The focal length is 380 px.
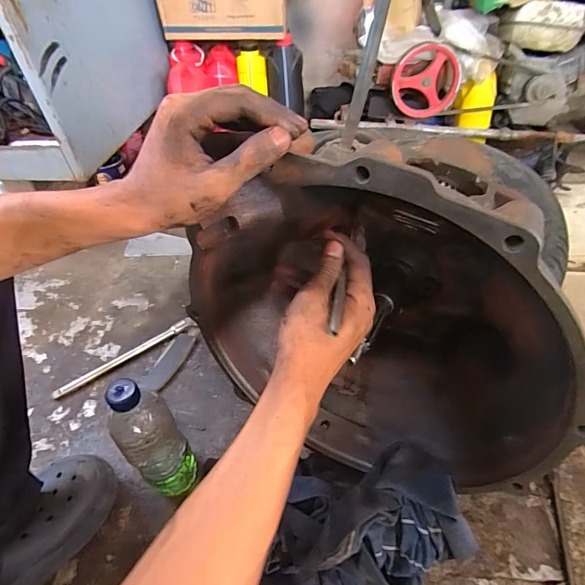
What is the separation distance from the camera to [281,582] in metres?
0.42

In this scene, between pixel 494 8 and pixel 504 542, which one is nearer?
pixel 504 542

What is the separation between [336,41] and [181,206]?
4.319 feet

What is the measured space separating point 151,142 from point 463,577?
0.56 m

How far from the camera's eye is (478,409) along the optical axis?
395 mm

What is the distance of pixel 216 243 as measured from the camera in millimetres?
364

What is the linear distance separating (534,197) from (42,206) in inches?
28.92

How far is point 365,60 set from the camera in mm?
442

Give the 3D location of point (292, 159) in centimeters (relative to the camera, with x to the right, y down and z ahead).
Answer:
(0.0, -9.1, 25.7)

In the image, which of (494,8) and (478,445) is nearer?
(478,445)

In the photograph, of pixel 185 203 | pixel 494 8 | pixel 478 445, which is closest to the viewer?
pixel 185 203

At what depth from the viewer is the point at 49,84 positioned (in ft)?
2.34

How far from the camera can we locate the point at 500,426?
36.7cm

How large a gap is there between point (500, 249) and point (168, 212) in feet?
0.69

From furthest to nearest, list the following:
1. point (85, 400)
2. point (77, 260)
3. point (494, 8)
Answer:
point (494, 8)
point (77, 260)
point (85, 400)

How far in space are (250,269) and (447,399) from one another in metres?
0.27

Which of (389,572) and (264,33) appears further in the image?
(264,33)

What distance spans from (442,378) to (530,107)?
107.2 cm

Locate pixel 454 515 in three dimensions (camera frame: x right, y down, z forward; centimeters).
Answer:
(15.4, 21.3, 35.9)

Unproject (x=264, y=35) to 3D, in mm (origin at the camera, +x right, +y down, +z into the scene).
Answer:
(-84, -755, 1105)

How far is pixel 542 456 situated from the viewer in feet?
1.00

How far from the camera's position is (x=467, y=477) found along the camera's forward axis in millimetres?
373

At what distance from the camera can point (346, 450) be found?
18.27 inches
